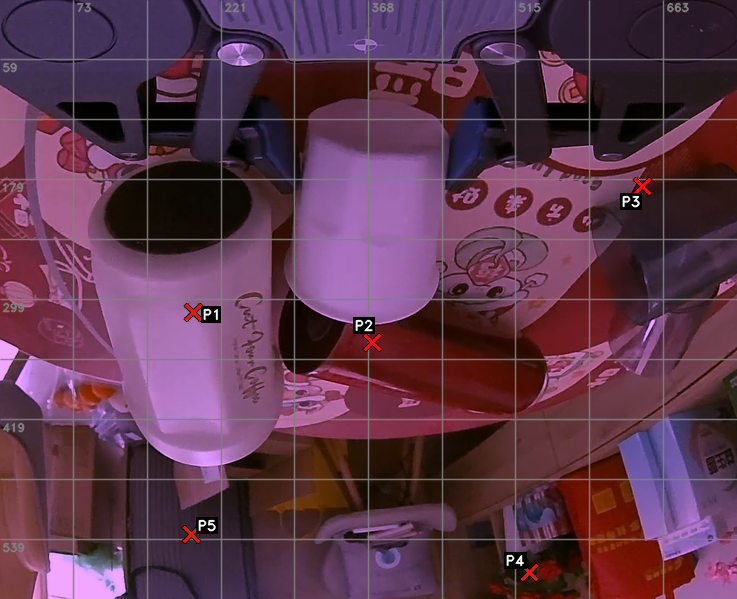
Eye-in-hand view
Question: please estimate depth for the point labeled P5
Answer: 132.1 cm

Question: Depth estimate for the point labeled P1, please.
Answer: 14.3 cm

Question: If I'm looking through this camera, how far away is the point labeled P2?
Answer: 20.9 cm

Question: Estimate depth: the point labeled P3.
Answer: 21.7 cm

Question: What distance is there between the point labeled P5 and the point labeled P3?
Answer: 162.0 cm

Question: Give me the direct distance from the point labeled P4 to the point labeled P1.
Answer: 137.2 cm

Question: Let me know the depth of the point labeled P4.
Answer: 109.7 cm

